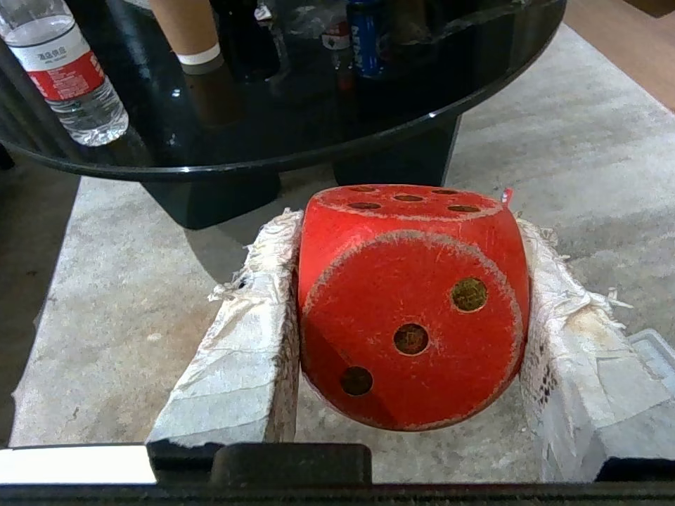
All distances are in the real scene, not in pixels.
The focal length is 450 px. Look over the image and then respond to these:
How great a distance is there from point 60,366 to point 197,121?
0.600 meters

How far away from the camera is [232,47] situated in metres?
0.669

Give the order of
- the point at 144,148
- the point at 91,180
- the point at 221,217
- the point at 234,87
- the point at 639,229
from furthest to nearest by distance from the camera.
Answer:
the point at 91,180 → the point at 221,217 → the point at 639,229 → the point at 234,87 → the point at 144,148

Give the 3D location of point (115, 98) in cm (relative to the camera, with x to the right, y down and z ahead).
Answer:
(-25.1, -17.6, 52.5)

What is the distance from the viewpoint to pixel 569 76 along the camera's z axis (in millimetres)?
1249

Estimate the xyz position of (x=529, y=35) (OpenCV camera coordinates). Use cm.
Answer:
(25.6, -29.0, 58.4)

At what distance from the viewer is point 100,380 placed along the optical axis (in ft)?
2.744

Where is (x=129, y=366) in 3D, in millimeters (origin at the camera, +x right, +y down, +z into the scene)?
(-380, 208, 845)

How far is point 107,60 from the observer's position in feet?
2.245

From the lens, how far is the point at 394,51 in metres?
0.610

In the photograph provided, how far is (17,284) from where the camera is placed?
3.335 ft

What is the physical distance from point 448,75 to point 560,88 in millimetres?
863

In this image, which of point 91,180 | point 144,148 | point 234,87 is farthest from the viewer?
point 91,180

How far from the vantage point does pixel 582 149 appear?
1051 mm

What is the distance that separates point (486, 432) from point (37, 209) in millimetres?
1164

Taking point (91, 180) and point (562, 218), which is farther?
point (91, 180)

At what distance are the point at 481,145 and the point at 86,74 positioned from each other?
2.899 ft

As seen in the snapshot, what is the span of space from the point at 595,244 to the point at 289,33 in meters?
0.688

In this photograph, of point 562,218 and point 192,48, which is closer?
point 192,48

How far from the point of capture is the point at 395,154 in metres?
0.838

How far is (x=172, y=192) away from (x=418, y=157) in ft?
1.636

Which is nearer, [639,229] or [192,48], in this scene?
[192,48]

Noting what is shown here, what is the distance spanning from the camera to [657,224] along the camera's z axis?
2.880 ft
